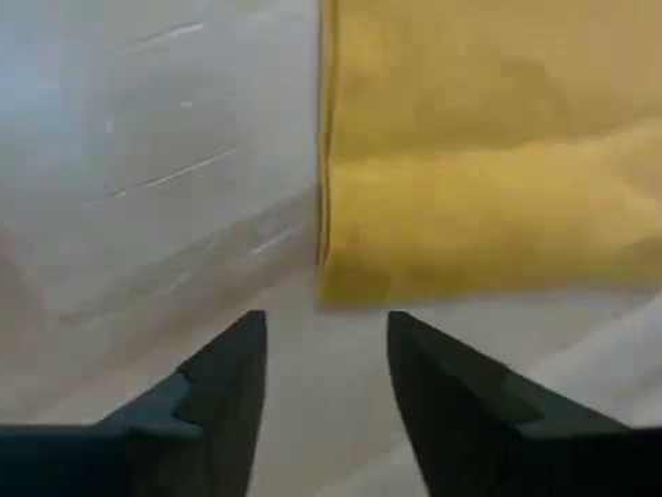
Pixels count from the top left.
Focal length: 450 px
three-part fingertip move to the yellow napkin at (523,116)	6 cm right, 5 cm up, 4 cm forward
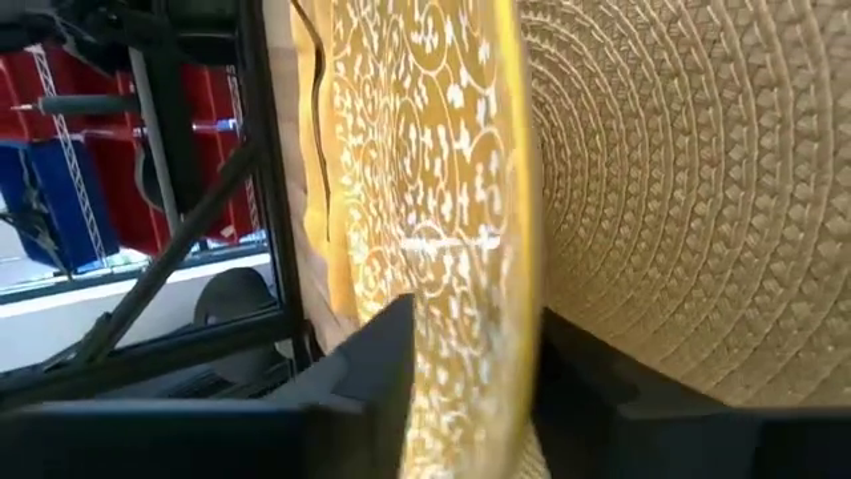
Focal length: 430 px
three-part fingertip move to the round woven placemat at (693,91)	4 cm right, 5 cm up, 0 cm back
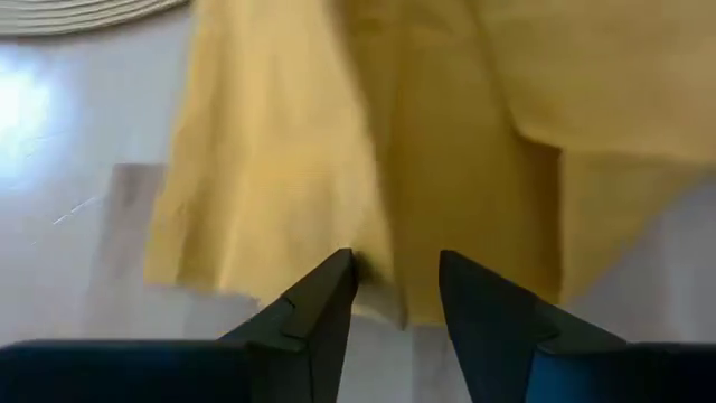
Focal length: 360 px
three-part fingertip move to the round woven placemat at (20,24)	18 cm left, 8 cm up, 10 cm forward
